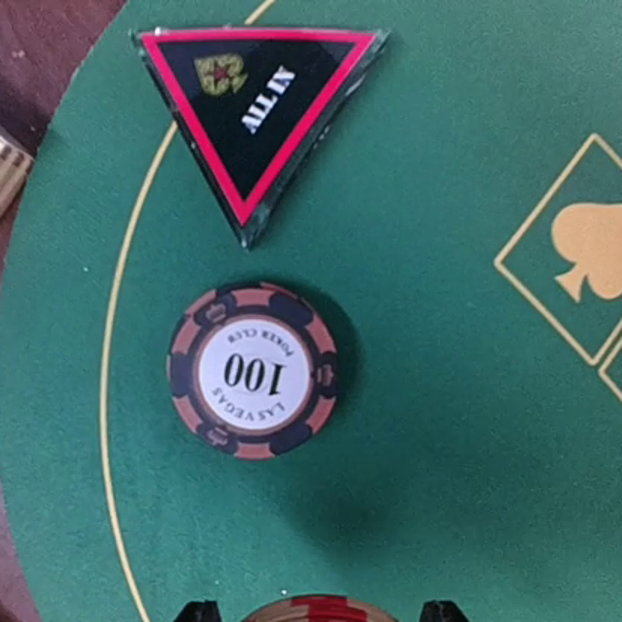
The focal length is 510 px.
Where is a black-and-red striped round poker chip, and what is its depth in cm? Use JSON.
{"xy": [252, 360], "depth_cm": 11.7}
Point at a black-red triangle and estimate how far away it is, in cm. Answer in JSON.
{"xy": [252, 94], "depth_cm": 11.3}
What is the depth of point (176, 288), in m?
0.13
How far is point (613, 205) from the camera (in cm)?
12.8
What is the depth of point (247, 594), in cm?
13.2
